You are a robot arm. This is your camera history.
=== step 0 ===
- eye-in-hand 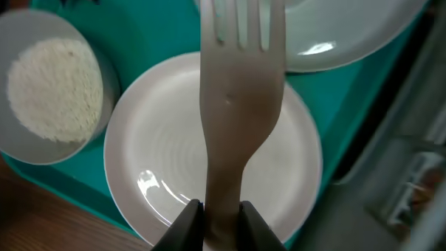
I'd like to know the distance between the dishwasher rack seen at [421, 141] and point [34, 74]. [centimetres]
29.8
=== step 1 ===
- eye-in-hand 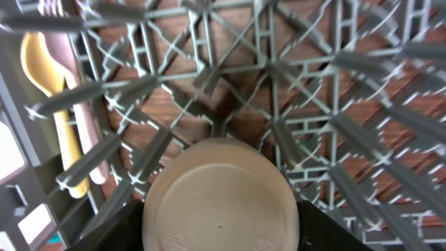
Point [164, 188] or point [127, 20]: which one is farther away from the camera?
point [127, 20]
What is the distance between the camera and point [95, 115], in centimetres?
21.6
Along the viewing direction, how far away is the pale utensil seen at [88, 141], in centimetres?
20.6
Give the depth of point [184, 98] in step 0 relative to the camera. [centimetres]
21.3
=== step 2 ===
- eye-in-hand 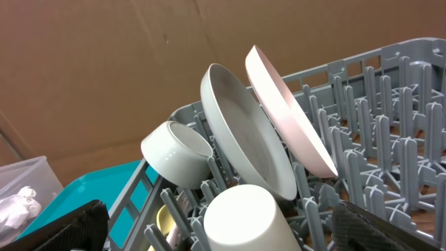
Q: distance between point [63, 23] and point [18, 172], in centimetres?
39.1
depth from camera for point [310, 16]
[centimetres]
50.6
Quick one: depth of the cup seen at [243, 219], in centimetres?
16.6
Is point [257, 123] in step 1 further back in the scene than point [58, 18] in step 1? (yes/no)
yes
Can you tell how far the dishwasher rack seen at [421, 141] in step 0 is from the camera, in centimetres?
14.0
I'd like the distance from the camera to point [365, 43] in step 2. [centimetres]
51.4
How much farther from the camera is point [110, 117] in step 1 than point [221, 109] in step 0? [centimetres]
14.1
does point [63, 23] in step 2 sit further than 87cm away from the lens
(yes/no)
no
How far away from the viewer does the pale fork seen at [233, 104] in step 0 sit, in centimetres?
9.1
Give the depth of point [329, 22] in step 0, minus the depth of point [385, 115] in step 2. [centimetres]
-18.8
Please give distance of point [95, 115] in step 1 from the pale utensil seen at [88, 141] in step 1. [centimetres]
2.4
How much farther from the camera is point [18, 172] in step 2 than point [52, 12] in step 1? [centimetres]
39.3
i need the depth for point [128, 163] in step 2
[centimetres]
56.4
